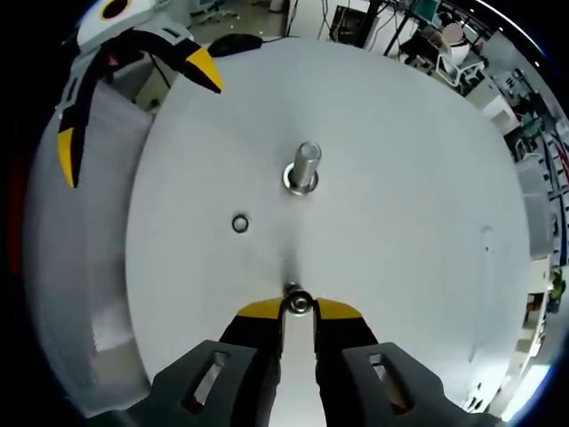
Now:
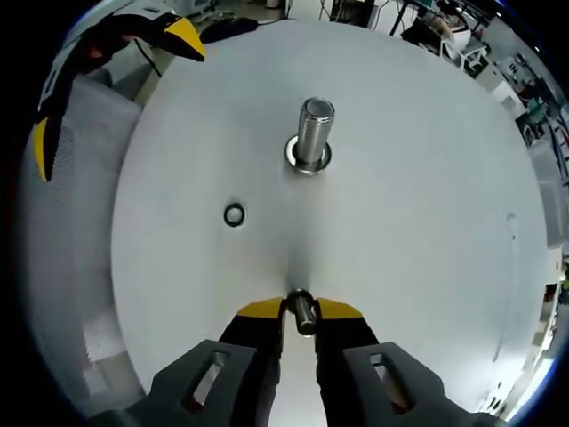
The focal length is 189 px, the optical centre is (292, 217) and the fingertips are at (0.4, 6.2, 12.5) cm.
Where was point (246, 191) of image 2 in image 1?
[248, 204]
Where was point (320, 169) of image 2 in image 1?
[309, 191]
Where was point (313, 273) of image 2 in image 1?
[303, 274]
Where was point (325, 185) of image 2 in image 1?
[316, 202]
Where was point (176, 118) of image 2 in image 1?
[187, 134]
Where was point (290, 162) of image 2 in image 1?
[285, 185]
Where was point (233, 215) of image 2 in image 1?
[239, 224]
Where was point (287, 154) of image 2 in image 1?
[283, 177]
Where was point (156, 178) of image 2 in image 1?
[169, 187]
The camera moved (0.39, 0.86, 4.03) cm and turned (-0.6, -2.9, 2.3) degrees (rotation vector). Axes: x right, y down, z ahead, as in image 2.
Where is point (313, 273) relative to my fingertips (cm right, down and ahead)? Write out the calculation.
Match in image 1: (303, 274)
Lens distortion: small
With the camera's turn undone = (303, 274) rotated by (0.6, 2.9, -2.3) degrees = (315, 271)
Parallax in x = 315 - 313 = 2 px, too small to triangulate
Estimated depth ≈ 13.7 cm
Right of the camera ≈ 1.6 cm
Down from the camera ≈ 4.2 cm
From the fingertips = (right, down, depth) - fingertips = (1.6, 4.2, 13.7) - (0.4, 6.2, 12.5) = (1.2, -2.0, 1.2) cm
Would the fingertips close on that exact spot? no
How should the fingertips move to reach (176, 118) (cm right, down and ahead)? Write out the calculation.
Match in image 1: (187, 134)
Lens distortion: too large to triangulate
Estimated depth ≈ 16.5 cm
Right of the camera ≈ -13.3 cm
Down from the camera ≈ -11.3 cm
From the fingertips = (right, down, depth) - fingertips = (-13.3, -11.3, 16.5) - (0.4, 6.2, 12.5) = (-13.7, -17.5, 4.0) cm
Would the fingertips close on that exact spot? no
